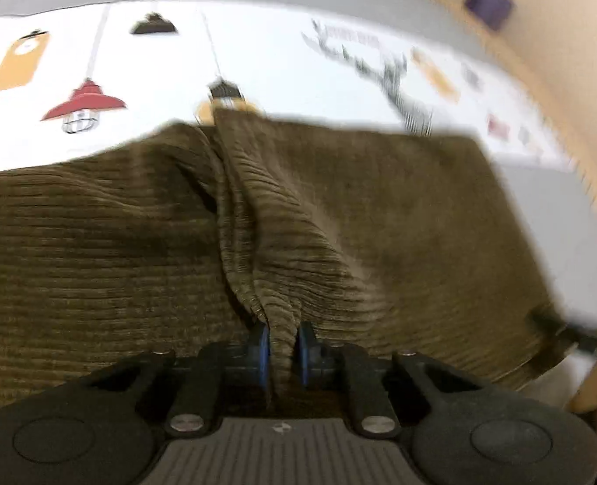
**Question:** The spot at pixel x=163, y=3 to the spot at pixel x=518, y=68, how far?
[1] 200 centimetres [2] 103 centimetres
**Answer:** 2

**Question:** how far between the spot at pixel x=523, y=141 and the spot at pixel x=446, y=51
[1] 28 centimetres [2] 46 centimetres
**Answer:** 1

**Question:** What's the z-distance of the spot at pixel x=59, y=106 from the camera?
[1] 51 centimetres [2] 25 centimetres [3] 105 centimetres [4] 12 centimetres
**Answer:** 2

**Question:** How far back from the lens is the spot at pixel x=446, y=51?
[1] 34 centimetres [2] 121 centimetres [3] 64 centimetres
**Answer:** 3

**Question:** Is it the spot at pixel x=426, y=478 or the spot at pixel x=518, y=68 that's closer to the camera?
[1] the spot at pixel x=426, y=478 [2] the spot at pixel x=518, y=68
**Answer:** 1

**Question:** Guess how far the spot at pixel x=84, y=1 is from the lens.
[1] 18 centimetres [2] 35 centimetres
**Answer:** 2

**Question:** Along the viewing direction, how far away is the spot at pixel x=523, y=141?
[1] 20 centimetres [2] 12 centimetres [3] 57 centimetres [4] 34 centimetres
**Answer:** 3

**Question:** depth from camera for the spot at pixel x=163, y=3
[1] 62 centimetres [2] 39 centimetres
**Answer:** 2

